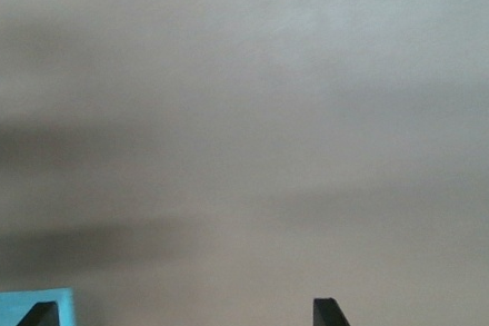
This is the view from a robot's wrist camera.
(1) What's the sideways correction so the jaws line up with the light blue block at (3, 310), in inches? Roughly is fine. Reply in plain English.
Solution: With respect to the gripper tips, the lateral displacement of the light blue block at (3, 310) is 6 inches to the left.
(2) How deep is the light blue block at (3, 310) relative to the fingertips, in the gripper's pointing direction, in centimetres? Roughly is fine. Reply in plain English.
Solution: The gripper's remaining advance to be level with the light blue block at (3, 310) is 14 centimetres.
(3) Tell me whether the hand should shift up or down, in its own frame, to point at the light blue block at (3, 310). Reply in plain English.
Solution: In the gripper's own frame, the vertical direction toward the light blue block at (3, 310) is down.
